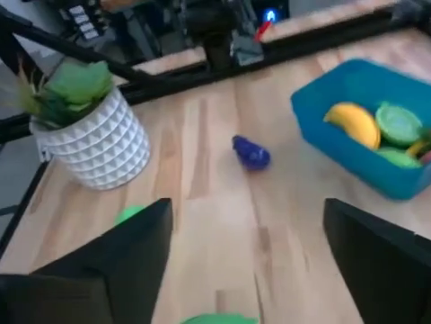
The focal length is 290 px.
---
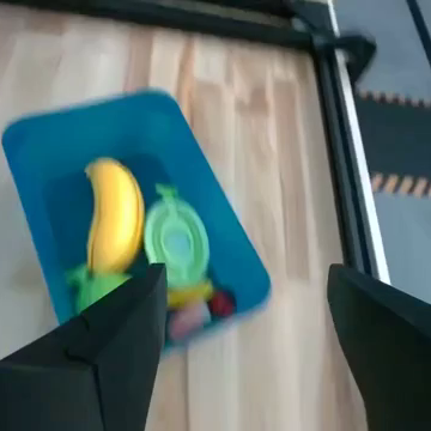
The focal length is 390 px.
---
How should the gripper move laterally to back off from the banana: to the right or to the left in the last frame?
Right
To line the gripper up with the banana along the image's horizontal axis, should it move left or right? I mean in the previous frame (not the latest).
Right
